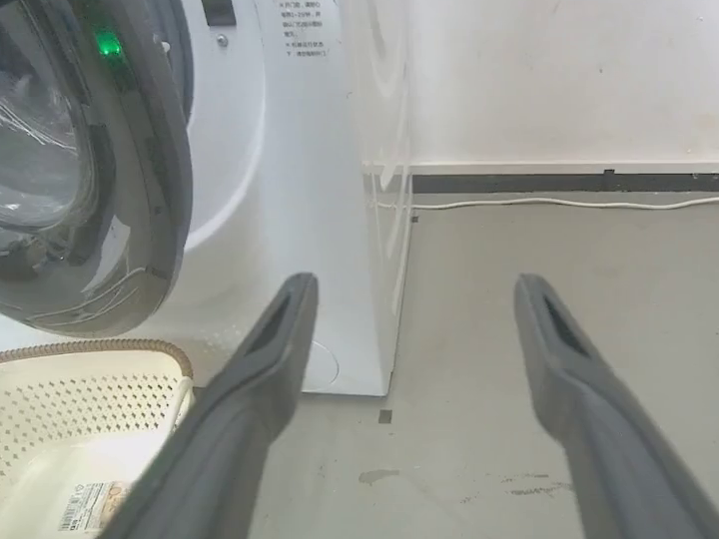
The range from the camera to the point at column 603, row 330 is twenty-eight inches.
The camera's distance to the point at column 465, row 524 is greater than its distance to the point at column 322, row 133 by five inches.
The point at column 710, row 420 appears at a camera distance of twenty-two inches.
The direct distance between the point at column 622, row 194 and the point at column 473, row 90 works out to fifteen inches.
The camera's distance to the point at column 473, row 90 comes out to thirty-five inches.
